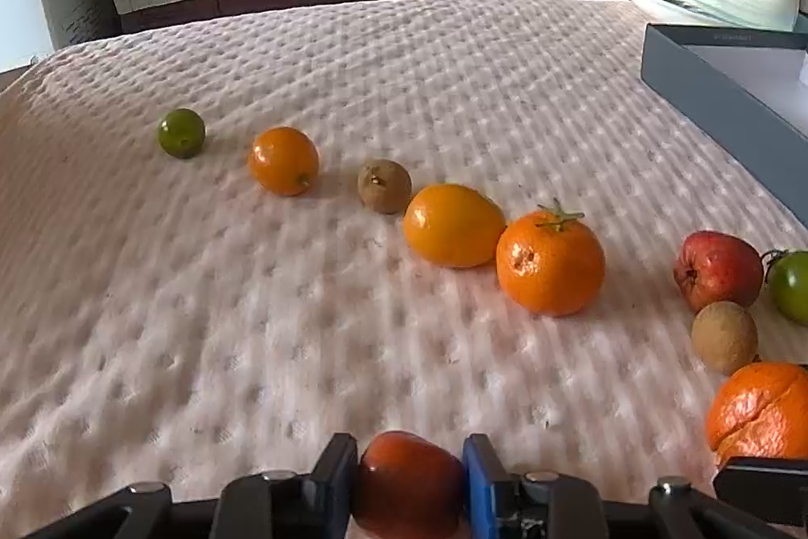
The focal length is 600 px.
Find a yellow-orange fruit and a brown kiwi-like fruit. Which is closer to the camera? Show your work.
Yellow-orange fruit: at (454, 224), depth ~ 22.1 cm
Brown kiwi-like fruit: at (385, 186), depth ~ 25.1 cm
Comparison: 22.1 < 25.1
Answer: yellow-orange fruit
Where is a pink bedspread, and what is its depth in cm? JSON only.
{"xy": [172, 304], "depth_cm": 22.2}
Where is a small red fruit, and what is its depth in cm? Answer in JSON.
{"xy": [410, 488], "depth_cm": 13.5}
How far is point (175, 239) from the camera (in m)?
0.255
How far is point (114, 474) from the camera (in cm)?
16.6
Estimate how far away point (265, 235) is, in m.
0.251
